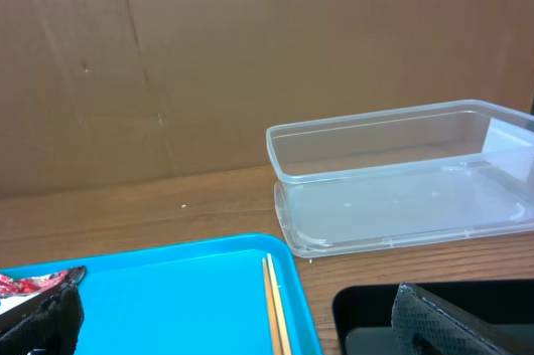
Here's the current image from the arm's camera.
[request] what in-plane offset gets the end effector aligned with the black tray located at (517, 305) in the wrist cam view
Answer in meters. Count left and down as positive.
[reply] (-0.222, 0.126)
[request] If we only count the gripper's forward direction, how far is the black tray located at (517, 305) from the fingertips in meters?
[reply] 0.122
